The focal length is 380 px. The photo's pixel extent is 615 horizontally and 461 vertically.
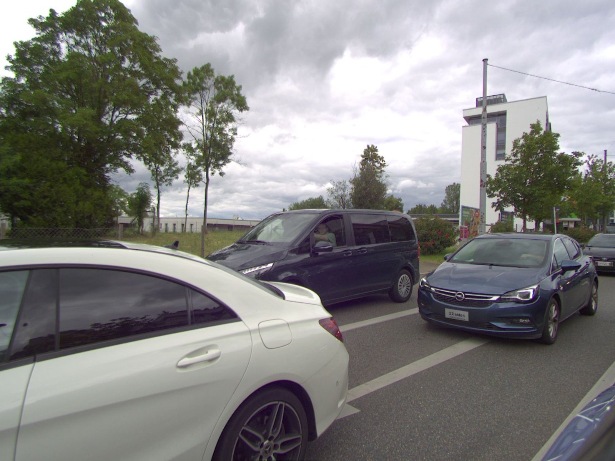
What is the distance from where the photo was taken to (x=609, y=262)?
1360 centimetres

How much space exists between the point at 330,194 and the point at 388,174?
38.6 ft

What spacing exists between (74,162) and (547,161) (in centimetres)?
3239

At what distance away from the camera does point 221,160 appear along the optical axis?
30.8 m

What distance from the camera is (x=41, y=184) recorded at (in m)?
19.5

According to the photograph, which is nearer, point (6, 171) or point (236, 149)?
point (6, 171)

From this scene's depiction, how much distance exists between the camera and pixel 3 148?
19239 mm

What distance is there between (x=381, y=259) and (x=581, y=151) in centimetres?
2636

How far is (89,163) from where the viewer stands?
2328cm

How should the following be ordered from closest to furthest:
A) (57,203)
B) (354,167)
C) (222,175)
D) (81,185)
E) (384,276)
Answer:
(384,276), (57,203), (81,185), (222,175), (354,167)

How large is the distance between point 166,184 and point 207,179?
27.5ft

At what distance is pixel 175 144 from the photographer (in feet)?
93.8

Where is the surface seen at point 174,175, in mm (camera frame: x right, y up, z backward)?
(-13427, 5362, -37646)

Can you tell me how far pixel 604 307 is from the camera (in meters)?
7.57

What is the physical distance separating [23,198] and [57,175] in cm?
212

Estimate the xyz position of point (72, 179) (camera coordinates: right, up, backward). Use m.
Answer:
(-13.69, 2.85, -21.39)

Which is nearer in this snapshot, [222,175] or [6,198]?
[6,198]

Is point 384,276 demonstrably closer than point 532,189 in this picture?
Yes

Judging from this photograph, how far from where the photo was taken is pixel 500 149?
74.2 metres

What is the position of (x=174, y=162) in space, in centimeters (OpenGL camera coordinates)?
(-1349, 661, -3791)

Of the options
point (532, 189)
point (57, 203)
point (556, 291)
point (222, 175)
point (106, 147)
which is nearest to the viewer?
point (556, 291)

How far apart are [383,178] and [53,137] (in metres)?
53.1

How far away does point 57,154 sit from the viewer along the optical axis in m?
20.7
